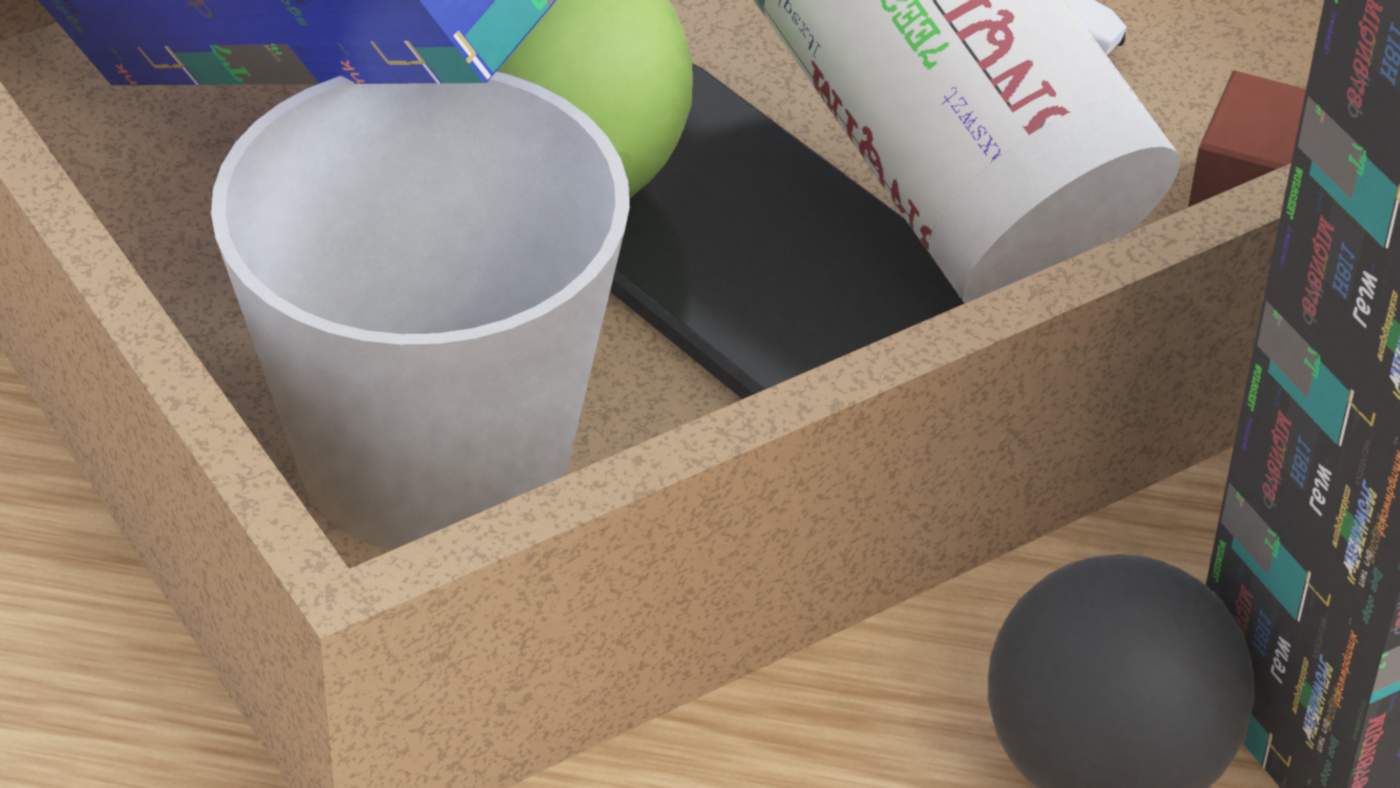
**distance from camera to the cup at <423, 257>?
(A) 19.0 inches
(B) 30.6 inches**
(B)

**is the point at <588, 515> closer than 12 inches to the camera
(A) Yes
(B) No**
(B)

**Camera-to-ball at <1120, 678> range?
(A) 16.2 inches
(B) 26.4 inches**
(B)

**Need depth of the point at <385, 254> from the camera.
(A) 30.5 inches
(B) 46.9 inches**
(A)

**Estimate the camera's range to the point at <757, 430>.
(A) 16.7 inches
(B) 27.0 inches**
(B)

**Say the depth of the point at <298, 750>.
(A) 68.0 inches
(B) 43.0 inches
(C) 17.2 inches
(D) 27.2 inches**
(D)

